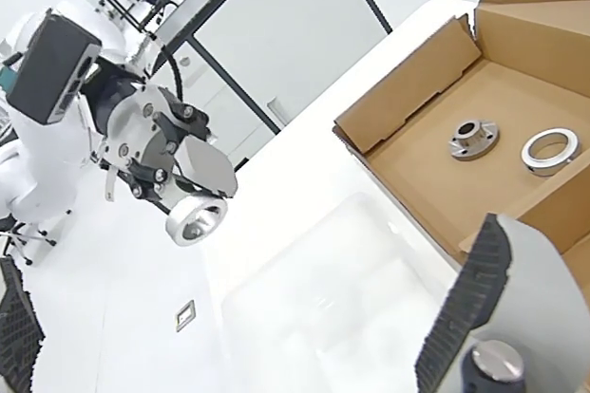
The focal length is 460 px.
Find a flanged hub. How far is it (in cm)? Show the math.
Pixel: (474, 137)
Edges: (449, 140), (497, 140)
Apparent size = 497 − 449 = 48 px
Real size ≈ 5.1 cm
Depth = focal length × real size / apparent size = 460 × 5.1 / 48 = 48.9 cm
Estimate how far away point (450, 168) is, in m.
0.515
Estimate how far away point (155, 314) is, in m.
2.283
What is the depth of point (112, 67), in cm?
37.1
